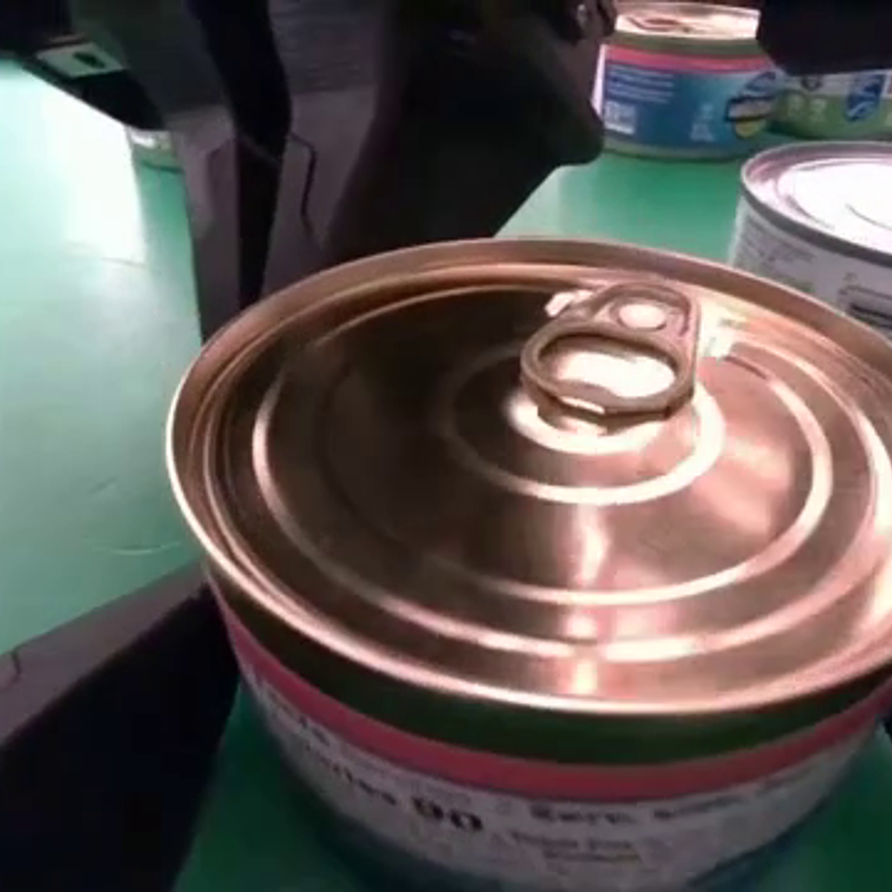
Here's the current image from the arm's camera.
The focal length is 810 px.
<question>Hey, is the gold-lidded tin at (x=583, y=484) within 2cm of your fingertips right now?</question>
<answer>Nope</answer>
